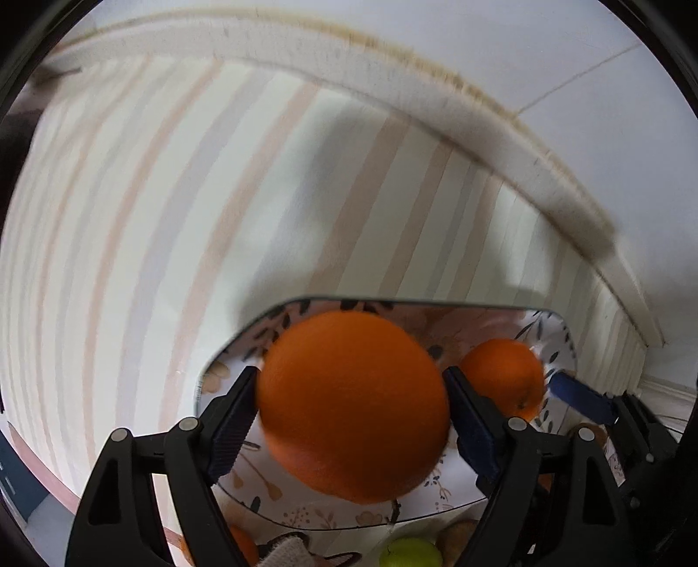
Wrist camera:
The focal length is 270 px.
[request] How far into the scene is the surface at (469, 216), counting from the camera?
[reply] 14.6 centimeters.
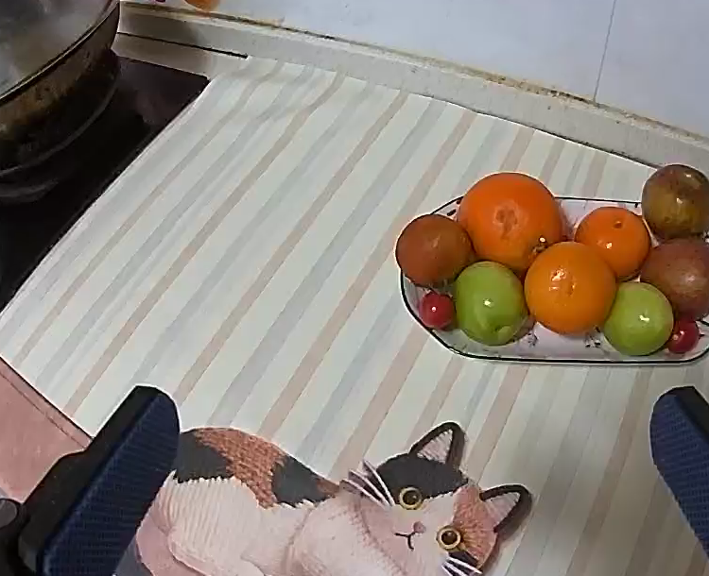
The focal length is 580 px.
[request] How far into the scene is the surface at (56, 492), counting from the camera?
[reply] 8.3 centimeters.
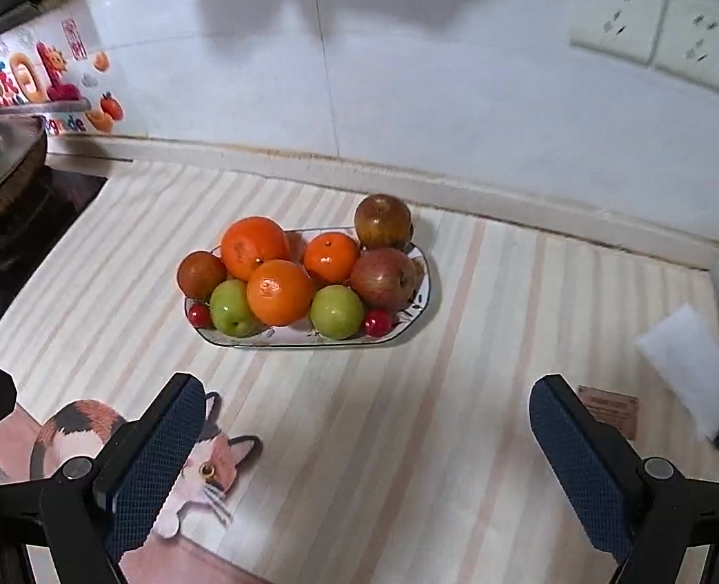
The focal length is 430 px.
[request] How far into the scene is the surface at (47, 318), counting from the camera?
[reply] 49.5 centimeters.
